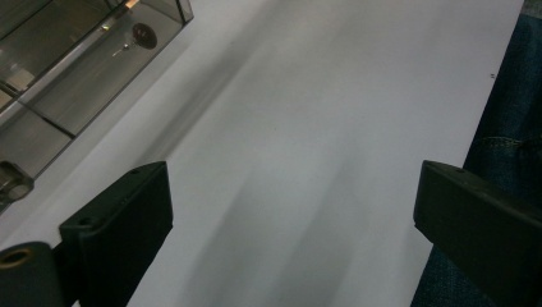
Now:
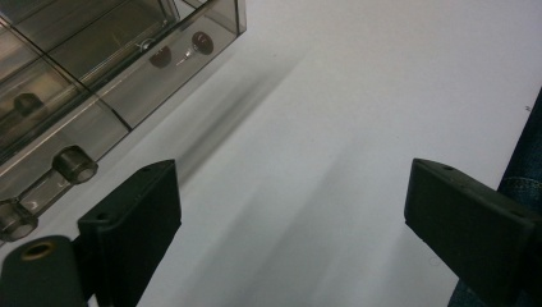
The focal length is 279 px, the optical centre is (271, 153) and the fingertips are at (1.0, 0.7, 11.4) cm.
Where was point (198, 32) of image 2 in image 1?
[138, 24]
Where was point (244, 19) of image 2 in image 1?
[188, 5]
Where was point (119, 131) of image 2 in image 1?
[59, 139]
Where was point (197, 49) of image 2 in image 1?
[137, 43]
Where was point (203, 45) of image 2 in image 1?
[144, 38]
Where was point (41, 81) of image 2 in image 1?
out of view
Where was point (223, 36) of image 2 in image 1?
[166, 26]
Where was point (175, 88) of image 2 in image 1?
[121, 87]
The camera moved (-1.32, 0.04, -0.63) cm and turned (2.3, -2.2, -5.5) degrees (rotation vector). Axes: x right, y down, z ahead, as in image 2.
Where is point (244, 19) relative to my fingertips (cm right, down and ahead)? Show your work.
Match in image 1: (188, 5)
Lens distortion: small
With the camera's turn undone = (188, 5) rotated by (-2.3, 2.2, 5.5) degrees = (215, 14)
Disparity in x = 215 − 244 = -29 px
Pixels from centre = 215 − 271 = -56 px
Depth = (focal length × move right − pixels from centre × move ahead) ÷ disparity = (279 × (-1.32) − (-56) × (-0.63)) ÷ (-29) = (-368.28 − 35.28) ÷ (-29) = -403.56 ÷ (-29) = 13.9 cm
Right of the camera = (x − centre x) × depth ÷ focal length = (244 − 271) × 13.9 ÷ 279 = -1.3 cm
Down from the camera = (y − centre y) × depth ÷ focal length = (19 − 153) × 13.9 ÷ 279 = -6.7 cm
Offset = (right, down, depth) − fingertips = (-1.3, -6.7, 13.9) − (1.0, 0.7, 11.4) = (-2.3, -7.4, 2.5) cm
Between the fingers? no
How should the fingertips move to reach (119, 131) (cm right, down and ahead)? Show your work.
Match in image 1: (59, 139)
Lens distortion: small
With the camera's turn undone = (59, 139) rotated by (-2.3, 2.2, 5.5) degrees = (78, 131)
Disparity in x = 78 − 119 = -41 px
Pixels from centre = 78 − 271 = -193 px
Depth = (focal length × move right − pixels from centre × move ahead) ÷ disparity = (279 × (-1.32) − (-193) × (-0.63)) ÷ (-41) = (-368.28 − 121.59) ÷ (-41) = -489.87 ÷ (-41) = 11.9 cm
Right of the camera = (x − centre x) × depth ÷ focal length = (119 − 271) × 11.9 ÷ 279 = -6.5 cm
Down from the camera = (y − centre y) × depth ÷ focal length = (131 − 153) × 11.9 ÷ 279 = -0.9 cm
Offset = (right, down, depth) − fingertips = (-6.5, -0.9, 11.9) − (1.0, 0.7, 11.4) = (-7.5, -1.6, 0.5) cm
Between the fingers? no
